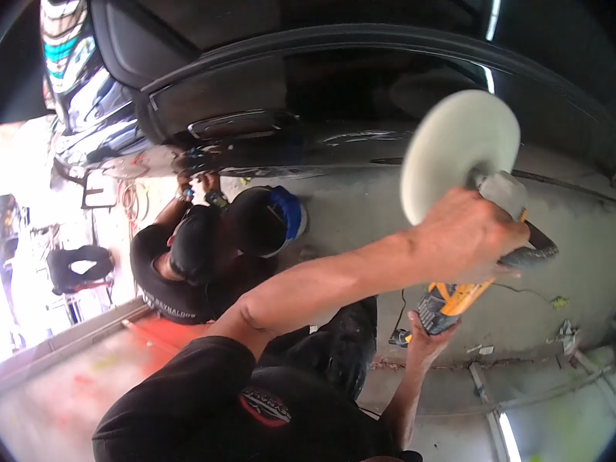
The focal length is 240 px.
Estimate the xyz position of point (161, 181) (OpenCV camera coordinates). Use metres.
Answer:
(-1.246, -0.432, 1.715)

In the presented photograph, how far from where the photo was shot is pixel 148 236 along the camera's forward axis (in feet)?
2.277

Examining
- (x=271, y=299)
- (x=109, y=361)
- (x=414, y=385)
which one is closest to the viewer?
(x=271, y=299)

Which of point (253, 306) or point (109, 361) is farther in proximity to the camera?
point (109, 361)

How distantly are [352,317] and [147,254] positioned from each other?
74.1 centimetres

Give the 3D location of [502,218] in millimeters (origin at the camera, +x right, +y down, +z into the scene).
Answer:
(158, -12, 145)

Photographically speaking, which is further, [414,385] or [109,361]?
[109,361]

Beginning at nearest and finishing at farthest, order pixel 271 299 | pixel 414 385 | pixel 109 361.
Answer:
pixel 271 299
pixel 414 385
pixel 109 361

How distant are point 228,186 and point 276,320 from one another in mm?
1239

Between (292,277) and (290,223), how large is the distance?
711mm

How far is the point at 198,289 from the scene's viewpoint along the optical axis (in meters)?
0.691

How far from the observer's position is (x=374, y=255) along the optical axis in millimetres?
223

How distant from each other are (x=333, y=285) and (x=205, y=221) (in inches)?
22.66

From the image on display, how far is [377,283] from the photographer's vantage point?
212mm

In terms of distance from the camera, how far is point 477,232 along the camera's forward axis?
156 mm

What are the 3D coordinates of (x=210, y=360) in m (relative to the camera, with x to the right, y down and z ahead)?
(-0.098, 0.128, 0.196)

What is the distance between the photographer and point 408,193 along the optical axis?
0.965 ft

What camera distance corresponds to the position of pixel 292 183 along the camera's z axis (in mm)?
1264

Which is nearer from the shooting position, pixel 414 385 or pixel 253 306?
pixel 253 306

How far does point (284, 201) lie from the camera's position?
0.942 metres

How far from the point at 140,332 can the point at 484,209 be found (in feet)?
6.094

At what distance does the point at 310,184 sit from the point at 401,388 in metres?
1.076

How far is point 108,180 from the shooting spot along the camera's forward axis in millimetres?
1883
